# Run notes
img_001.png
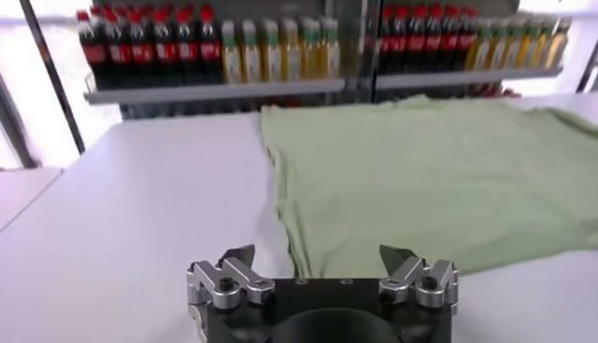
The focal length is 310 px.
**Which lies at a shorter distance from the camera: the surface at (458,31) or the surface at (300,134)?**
The surface at (300,134).

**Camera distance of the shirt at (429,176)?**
Roughly 0.404 m.

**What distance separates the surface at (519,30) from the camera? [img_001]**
Roughly 1.206 m.

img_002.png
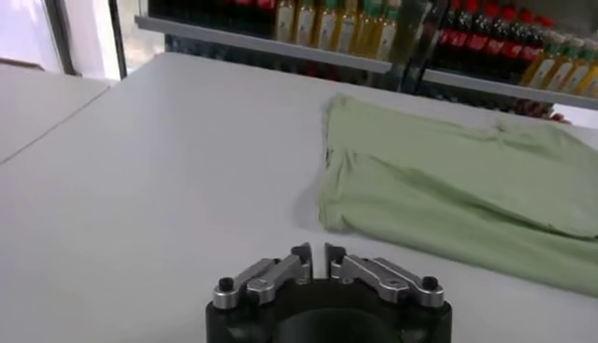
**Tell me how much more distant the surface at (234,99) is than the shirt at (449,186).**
Roughly 0.124 m.

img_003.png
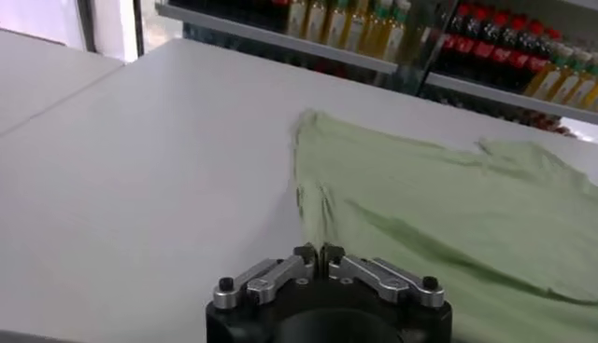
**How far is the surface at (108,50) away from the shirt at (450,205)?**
Roughly 2.109 m.

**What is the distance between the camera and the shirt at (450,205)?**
Roughly 0.379 m.

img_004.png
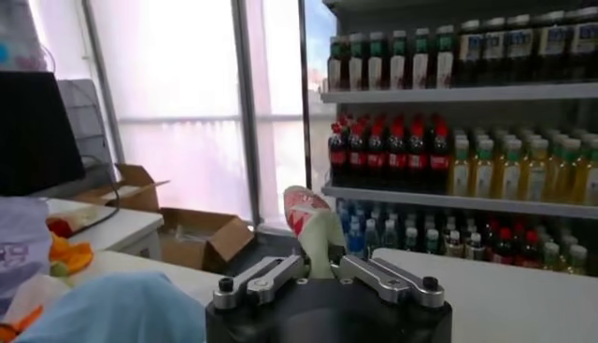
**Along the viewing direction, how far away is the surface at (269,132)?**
Roughly 1.953 m.

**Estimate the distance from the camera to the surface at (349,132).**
Roughly 1.153 m.

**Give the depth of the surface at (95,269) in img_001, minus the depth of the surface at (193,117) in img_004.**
-1.848 m.

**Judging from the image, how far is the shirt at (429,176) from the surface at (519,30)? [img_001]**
Roughly 1.211 m.

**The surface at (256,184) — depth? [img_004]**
Roughly 2.072 m.

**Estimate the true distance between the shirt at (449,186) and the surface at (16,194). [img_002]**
Roughly 0.423 m.

